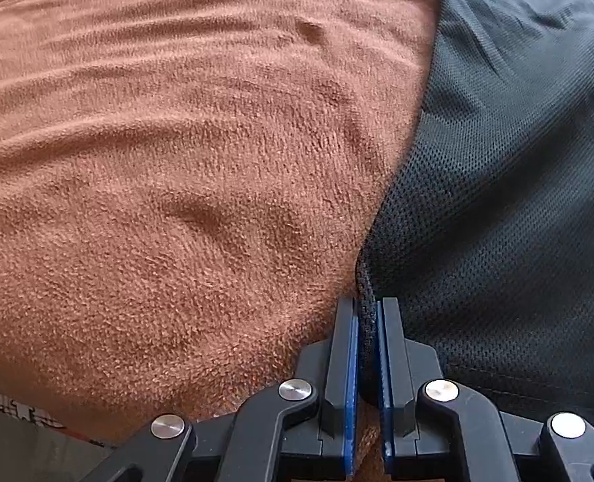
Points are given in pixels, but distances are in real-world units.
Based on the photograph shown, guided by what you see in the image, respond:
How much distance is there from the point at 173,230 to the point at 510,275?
0.371ft

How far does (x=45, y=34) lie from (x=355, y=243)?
0.718ft

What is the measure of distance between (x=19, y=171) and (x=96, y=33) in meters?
0.10

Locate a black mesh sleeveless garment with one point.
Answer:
(592, 168)

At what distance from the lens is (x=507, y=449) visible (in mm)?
55

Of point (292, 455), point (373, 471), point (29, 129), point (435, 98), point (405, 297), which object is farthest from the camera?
point (435, 98)

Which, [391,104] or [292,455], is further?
[391,104]

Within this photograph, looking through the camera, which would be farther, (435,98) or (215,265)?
(435,98)

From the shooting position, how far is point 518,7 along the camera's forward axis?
0.24 metres

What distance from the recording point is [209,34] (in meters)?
0.19

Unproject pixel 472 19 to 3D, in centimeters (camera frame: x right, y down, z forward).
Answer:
(11.1, -14.4, 21.9)

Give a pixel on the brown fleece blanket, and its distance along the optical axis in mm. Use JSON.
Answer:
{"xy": [148, 114], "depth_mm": 156}

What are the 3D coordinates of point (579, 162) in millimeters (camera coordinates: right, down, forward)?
(132, -35, 156)

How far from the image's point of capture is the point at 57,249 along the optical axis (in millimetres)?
123

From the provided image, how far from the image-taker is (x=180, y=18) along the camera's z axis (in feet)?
0.64

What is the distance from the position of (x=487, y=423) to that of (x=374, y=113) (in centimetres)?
13.8

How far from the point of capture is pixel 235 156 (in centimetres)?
15.0

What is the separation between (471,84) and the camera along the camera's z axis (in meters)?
0.18

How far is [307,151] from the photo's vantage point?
0.505 feet
